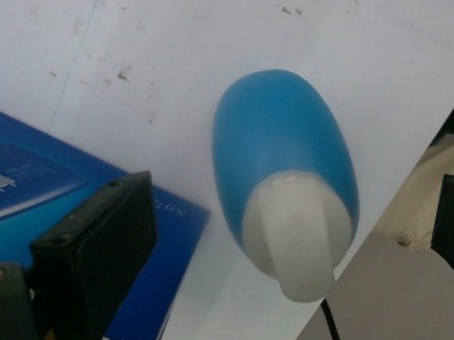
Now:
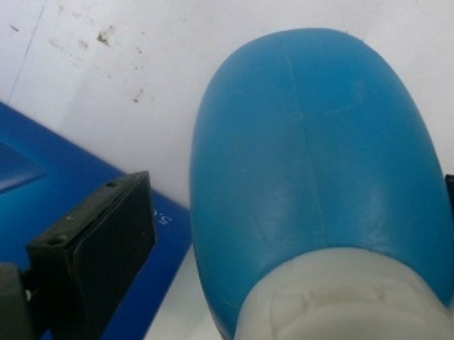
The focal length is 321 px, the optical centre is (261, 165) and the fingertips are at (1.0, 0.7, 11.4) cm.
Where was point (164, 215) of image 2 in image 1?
[181, 210]
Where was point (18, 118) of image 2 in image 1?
[58, 142]
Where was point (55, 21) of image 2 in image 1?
[84, 66]
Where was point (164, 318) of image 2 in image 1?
[183, 302]
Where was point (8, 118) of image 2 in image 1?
[51, 143]
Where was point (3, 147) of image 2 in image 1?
[55, 164]
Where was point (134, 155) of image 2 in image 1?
[152, 164]
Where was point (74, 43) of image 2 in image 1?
[100, 81]
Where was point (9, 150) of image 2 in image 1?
[59, 166]
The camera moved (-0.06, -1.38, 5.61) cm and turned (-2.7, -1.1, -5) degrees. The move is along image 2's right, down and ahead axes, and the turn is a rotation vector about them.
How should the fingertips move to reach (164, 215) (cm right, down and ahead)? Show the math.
Match in image 1: (181, 210)
Lens distortion: small
Corrected for the turn = (181, 210) rotated by (2.7, 1.1, 5) degrees = (185, 188)
Parallax in y = 188 − 215 = -27 px
Pixels from centre = 188 − 165 = 23 px
Depth = (focal length × move down − pixels from centre × move ahead) / parallax = (321 × (-1.38) − 23 × 5.61) / (-27) = (-442.98 − 129.03) / (-27) = -572.01 / (-27) = 21.2 cm
Right of the camera = (x − centre x) × depth / focal length = (164 − 261) × 21.2 / 321 = -6.4 cm
Down from the camera = (y − centre y) × depth / focal length = (215 − 165) × 21.2 / 321 = 3.3 cm
From the fingertips = (right, down, depth) − fingertips = (-6.4, 3.3, 21.2) − (1.0, 0.7, 11.4) = (-7.4, 2.6, 9.8) cm
Would the fingertips close on that exact spot? no
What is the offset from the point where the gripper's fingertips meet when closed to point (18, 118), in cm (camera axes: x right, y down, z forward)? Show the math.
Match in image 1: (58, 142)
Lens distortion: small
Corrected for the turn = (58, 142) rotated by (2.7, 1.1, 5) degrees = (69, 110)
Parallax in x = 69 − 18 = 51 px
Pixels from centre = 69 − 261 = -192 px
Depth = (focal length × move right − pixels from centre × move ahead) / parallax = (321 × (-0.06) − (-192) × 5.61) / 51 = (-19.26 − (-1077.12)) / 51 = 1057.86 / 51 = 20.7 cm
Right of the camera ≈ -15.8 cm
Down from the camera ≈ -3.1 cm
From the fingertips = (right, down, depth) − fingertips = (-15.8, -3.1, 20.7) − (1.0, 0.7, 11.4) = (-16.8, -3.8, 9.3) cm
Would the fingertips close on that exact spot? no
